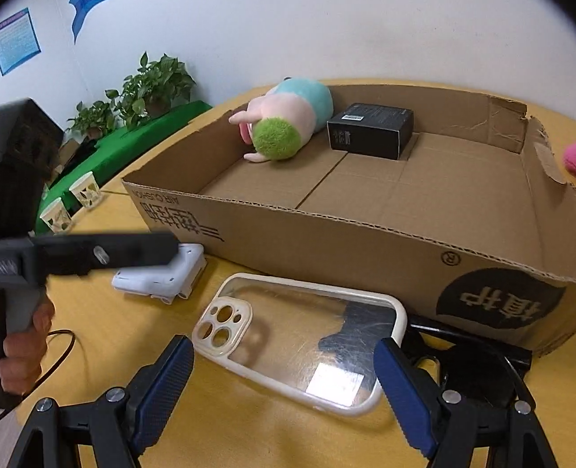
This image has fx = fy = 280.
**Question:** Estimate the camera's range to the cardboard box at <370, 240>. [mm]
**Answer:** Roughly 133 millimeters.

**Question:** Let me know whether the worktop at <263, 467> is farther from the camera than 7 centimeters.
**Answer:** Yes

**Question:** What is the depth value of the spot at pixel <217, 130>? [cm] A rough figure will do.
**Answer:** It's 39 centimeters away.

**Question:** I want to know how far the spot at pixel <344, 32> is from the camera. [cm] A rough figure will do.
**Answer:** Depth: 74 centimeters.

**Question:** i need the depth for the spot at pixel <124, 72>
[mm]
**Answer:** The spot at pixel <124, 72> sits about 1349 millimeters away.

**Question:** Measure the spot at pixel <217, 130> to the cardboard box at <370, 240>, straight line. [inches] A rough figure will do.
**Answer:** 13 inches or so.

